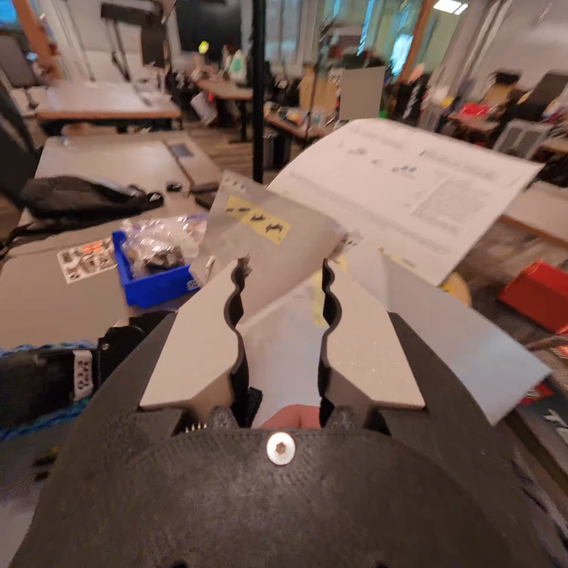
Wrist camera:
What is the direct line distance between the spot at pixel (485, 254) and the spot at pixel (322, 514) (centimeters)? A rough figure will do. Around 292 centimeters.
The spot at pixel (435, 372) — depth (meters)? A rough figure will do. Around 0.07 meters.
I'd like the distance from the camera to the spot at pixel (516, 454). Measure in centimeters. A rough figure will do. 27 centimeters, roughly.
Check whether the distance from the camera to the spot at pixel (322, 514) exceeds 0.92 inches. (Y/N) Y
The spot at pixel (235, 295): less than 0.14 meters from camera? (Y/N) Y
